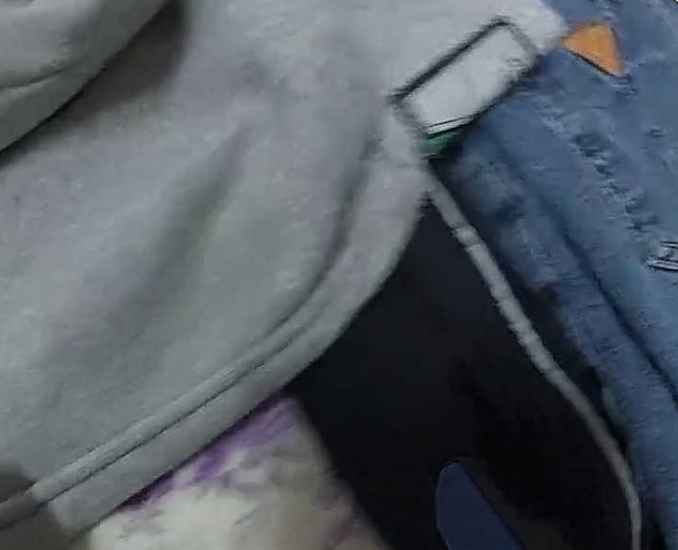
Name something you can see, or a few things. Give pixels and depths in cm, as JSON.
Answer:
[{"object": "dark navy garment", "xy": [428, 396], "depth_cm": 14.6}, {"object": "tan triangle label", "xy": [595, 48], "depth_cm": 18.2}]

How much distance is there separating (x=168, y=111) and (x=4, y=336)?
3.08 inches

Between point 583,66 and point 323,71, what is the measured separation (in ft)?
0.32

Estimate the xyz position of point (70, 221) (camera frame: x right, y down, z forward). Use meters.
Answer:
(-0.075, -0.016, 0.150)

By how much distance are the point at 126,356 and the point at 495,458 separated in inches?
3.88

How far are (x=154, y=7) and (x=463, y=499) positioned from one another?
153mm

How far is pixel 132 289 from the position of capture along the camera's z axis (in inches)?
5.35

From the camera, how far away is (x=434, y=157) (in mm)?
163

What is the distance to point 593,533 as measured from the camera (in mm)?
128

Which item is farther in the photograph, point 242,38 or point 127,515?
point 242,38

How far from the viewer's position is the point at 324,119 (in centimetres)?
14.3

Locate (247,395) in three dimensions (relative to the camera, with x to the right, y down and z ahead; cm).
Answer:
(-2.2, 3.0, 13.9)

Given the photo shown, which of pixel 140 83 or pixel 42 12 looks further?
pixel 140 83

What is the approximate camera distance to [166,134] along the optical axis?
0.15 m

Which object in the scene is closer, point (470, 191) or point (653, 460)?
point (653, 460)

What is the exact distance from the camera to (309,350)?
14.5cm

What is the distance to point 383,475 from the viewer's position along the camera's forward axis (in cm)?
13.9

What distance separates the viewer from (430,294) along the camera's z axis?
6.09 inches
